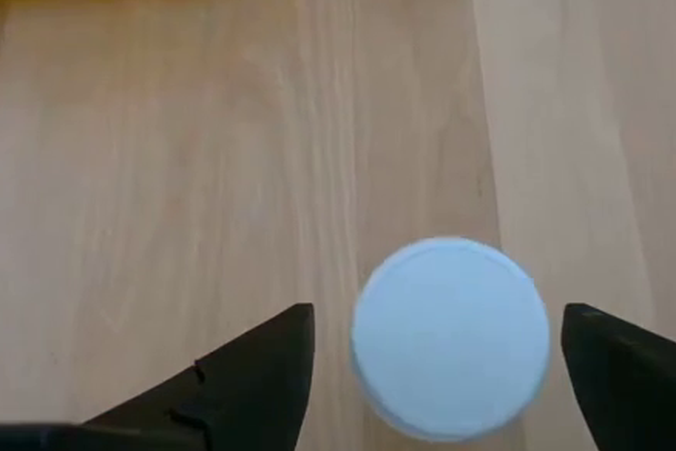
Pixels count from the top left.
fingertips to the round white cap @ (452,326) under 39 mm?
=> yep
